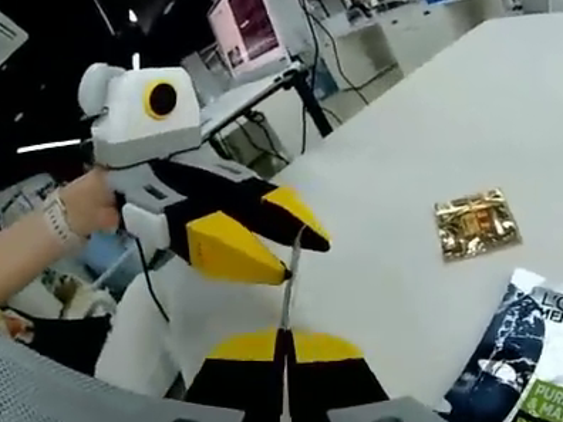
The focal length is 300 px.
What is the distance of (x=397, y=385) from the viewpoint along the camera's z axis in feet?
0.471

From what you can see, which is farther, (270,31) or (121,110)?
(270,31)

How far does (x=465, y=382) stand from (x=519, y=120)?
294 millimetres

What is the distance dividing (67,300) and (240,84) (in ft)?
13.333

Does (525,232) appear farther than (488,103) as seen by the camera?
No

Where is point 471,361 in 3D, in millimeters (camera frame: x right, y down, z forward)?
(103, 84, 126)

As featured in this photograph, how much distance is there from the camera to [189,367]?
0.795ft

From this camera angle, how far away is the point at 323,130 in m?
0.767

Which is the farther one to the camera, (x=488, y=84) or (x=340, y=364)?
(x=488, y=84)

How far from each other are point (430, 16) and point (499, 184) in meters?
2.448

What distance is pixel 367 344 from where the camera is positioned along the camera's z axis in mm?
179

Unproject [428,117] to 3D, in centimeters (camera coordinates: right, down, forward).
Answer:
(20.9, -13.2, 37.7)

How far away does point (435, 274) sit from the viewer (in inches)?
7.50

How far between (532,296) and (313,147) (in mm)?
425

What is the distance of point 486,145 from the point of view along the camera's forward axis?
10.16 inches

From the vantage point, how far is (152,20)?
0.652 m

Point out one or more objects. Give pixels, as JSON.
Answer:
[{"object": "dark sachet", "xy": [553, 388]}]

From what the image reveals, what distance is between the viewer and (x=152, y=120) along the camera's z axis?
0.181 meters
